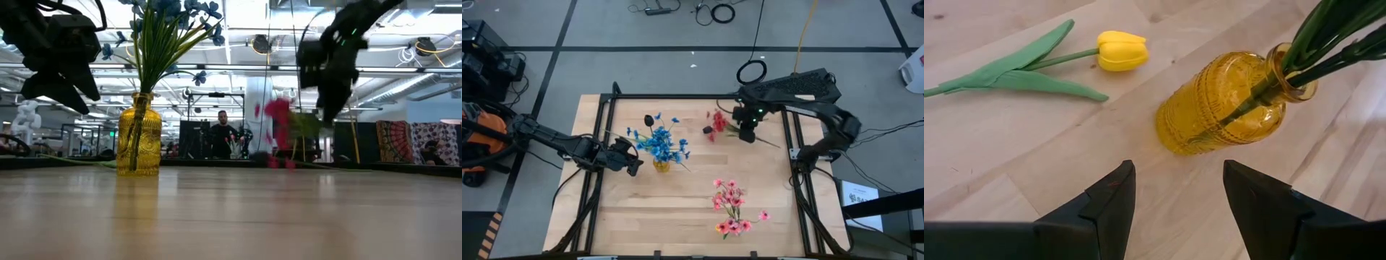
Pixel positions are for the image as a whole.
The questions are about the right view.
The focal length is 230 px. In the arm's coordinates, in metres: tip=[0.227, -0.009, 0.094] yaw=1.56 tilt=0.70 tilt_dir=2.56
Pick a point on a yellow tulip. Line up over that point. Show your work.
Yellow tulip: at (1120, 51)
Going straight down, the gripper lands at: (1119, 179)
Error right in the picture ≈ -0.011 m
Error up in the picture ≈ 0.104 m
Picture right, in the arm's axes = (cos(yaw), sin(yaw)) = (cos(1.56), sin(1.56)) = (0.011, 1.000)
Picture up, in the arm's axes = (-sin(yaw), cos(yaw)) = (-1.000, 0.011)
Move = error right * picture right + error up * picture up = -0.011 * (0.011, 1.000) + 0.104 * (-1.000, 0.011) = (-0.104, -0.010) m
Target = tip + move = (0.227, -0.009) + (-0.104, -0.010) = (0.123, -0.019) m
Length of the move = sqrt((-0.104)^2 + (-0.010)^2) = 0.104 m
Lined up before moving (within 0.02 m)? 0.104 >= 0.02, so no
